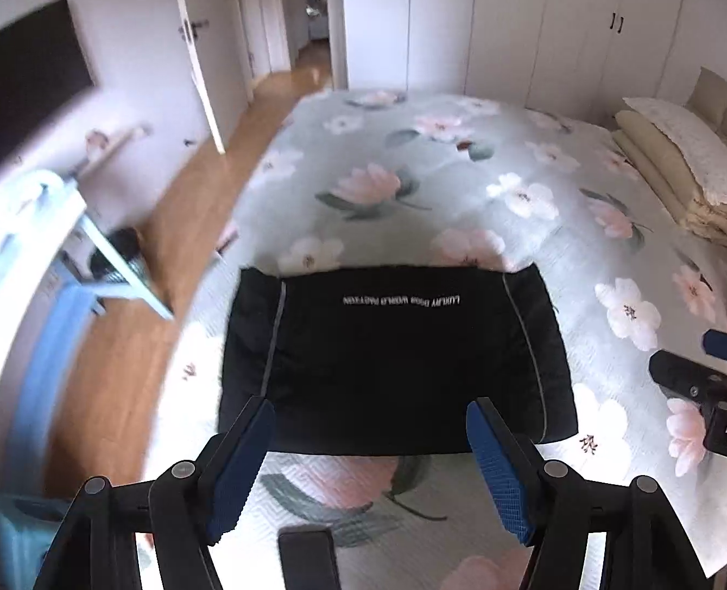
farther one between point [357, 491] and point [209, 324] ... Point [209, 324].
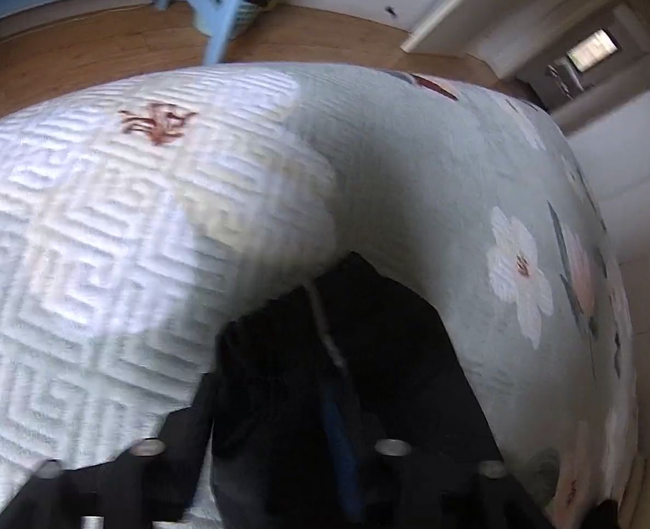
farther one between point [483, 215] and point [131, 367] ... Point [483, 215].
